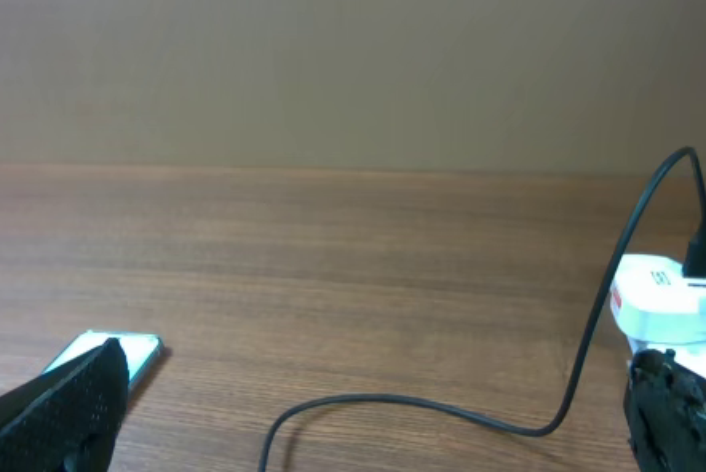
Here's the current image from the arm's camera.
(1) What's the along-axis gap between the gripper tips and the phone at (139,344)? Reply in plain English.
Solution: The phone at (139,344) is 21.3 cm ahead.
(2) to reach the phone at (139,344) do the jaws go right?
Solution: No
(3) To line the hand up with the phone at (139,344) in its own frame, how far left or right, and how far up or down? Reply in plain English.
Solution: Move the gripper 17.1 cm left and 18.6 cm down.
